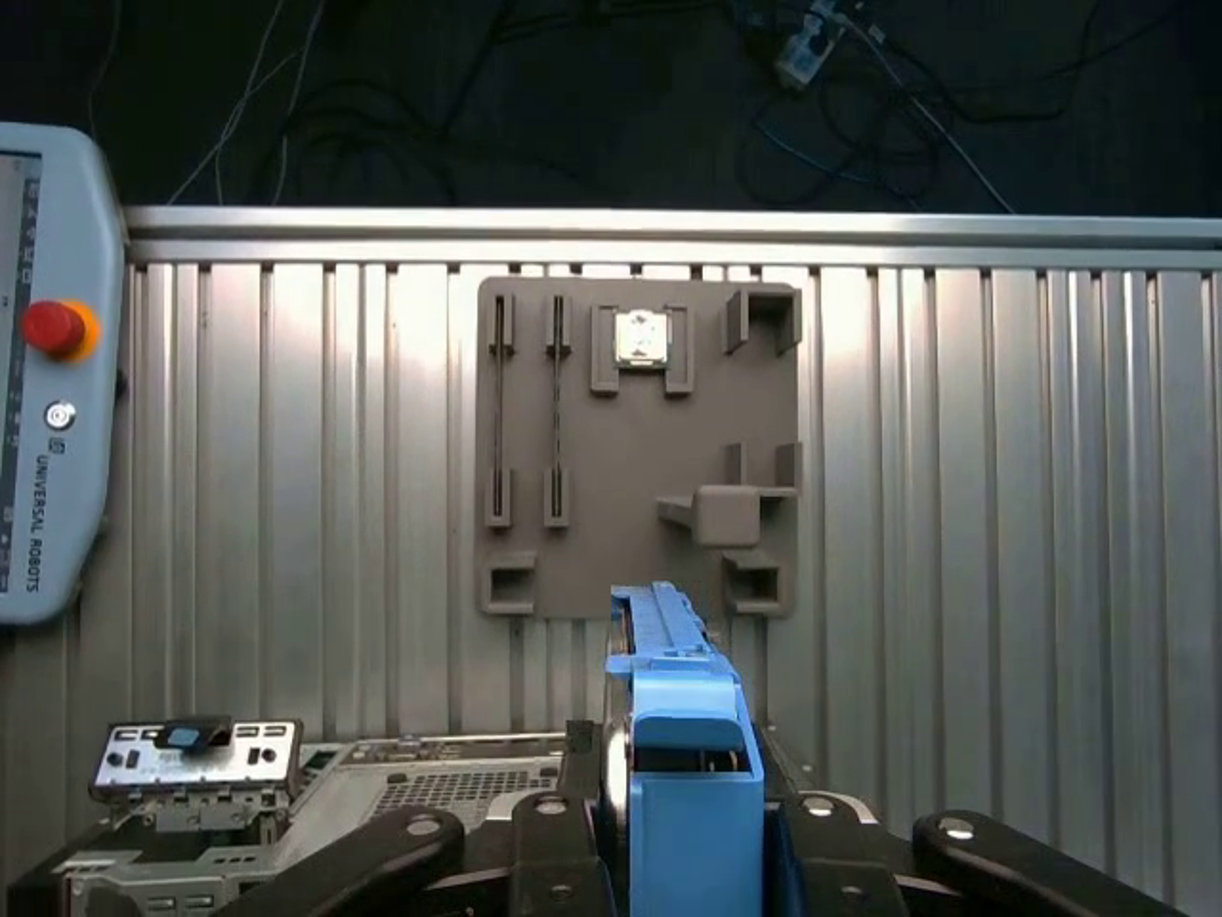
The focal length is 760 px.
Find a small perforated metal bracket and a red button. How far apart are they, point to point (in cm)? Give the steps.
Small perforated metal bracket: at (193, 755), depth: about 34.8 cm
Red button: at (50, 327), depth: about 42.3 cm
Difference across the image: about 24.6 cm
Depth difference = 42.3 - 34.8 = 7.5 cm
Distance = sqrt(difference across the image^2 + depth difference^2) = sqrt(24.6^2 + 7.5^2) = 25.7 cm
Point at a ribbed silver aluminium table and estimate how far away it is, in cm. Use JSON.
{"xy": [993, 480], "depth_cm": 50.2}
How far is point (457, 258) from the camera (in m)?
0.490
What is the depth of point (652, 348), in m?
0.475
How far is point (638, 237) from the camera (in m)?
0.501
